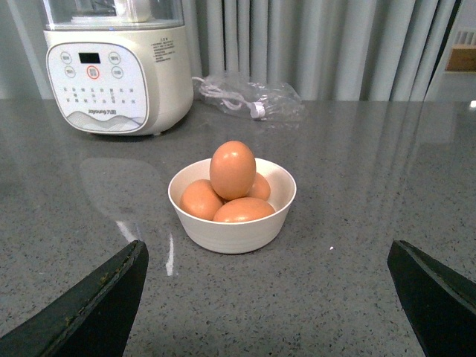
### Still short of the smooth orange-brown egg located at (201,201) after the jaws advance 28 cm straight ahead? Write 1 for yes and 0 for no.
0

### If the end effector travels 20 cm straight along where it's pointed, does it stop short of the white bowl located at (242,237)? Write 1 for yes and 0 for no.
0

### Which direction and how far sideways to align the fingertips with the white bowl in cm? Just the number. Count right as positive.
-0.6

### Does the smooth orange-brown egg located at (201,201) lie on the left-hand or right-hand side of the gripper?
left

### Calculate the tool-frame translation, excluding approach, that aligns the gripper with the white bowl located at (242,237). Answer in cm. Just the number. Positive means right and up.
-0.6, -9.1

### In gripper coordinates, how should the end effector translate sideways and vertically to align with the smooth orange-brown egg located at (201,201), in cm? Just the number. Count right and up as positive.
-4.3, -8.1

